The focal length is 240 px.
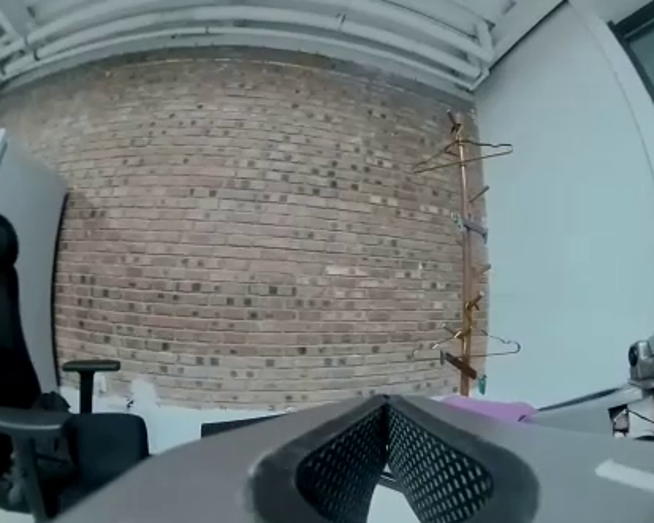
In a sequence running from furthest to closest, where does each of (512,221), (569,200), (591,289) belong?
(512,221) > (569,200) > (591,289)

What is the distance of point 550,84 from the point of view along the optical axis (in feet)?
2.857

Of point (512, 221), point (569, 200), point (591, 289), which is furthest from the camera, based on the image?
point (512, 221)

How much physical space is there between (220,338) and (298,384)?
43.8 centimetres

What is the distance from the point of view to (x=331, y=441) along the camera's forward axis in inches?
2.73

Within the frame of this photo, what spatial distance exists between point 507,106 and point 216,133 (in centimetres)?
184.4

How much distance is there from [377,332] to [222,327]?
776 millimetres

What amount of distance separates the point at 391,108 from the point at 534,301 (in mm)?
1487

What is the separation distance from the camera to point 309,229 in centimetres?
123.5

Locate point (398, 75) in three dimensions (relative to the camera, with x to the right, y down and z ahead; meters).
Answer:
(0.438, -1.354, 1.453)

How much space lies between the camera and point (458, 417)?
7.1 centimetres

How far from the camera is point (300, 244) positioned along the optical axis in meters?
1.221

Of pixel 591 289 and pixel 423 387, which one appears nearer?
pixel 591 289

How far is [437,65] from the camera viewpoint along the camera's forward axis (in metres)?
1.287

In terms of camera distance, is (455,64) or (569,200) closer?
(569,200)

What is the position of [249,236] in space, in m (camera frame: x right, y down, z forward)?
(-0.382, -0.122, 1.198)

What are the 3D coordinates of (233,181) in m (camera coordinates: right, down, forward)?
(-0.485, -0.408, 1.221)

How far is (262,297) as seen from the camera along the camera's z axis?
1168mm

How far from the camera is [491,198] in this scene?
1356mm

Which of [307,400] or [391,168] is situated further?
[391,168]

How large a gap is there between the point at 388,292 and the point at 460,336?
573mm

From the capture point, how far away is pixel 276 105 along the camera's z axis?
4.273ft

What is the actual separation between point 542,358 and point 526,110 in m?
1.552
